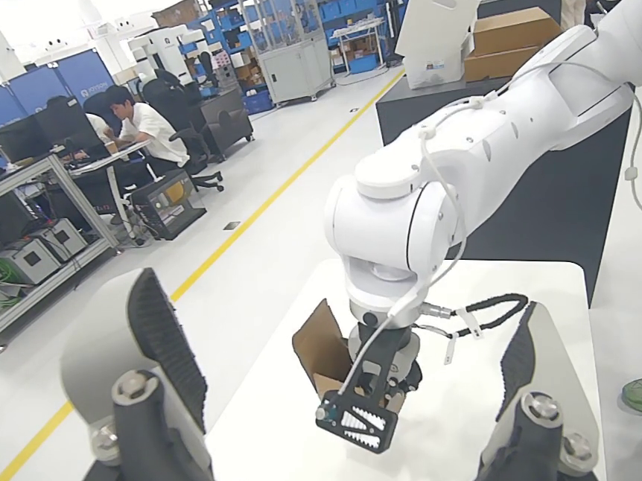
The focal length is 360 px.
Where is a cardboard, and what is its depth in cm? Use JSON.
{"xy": [525, 28], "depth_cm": 96.5}
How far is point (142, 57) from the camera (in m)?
3.806
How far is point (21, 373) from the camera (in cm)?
208.9
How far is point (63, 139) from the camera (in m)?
2.699
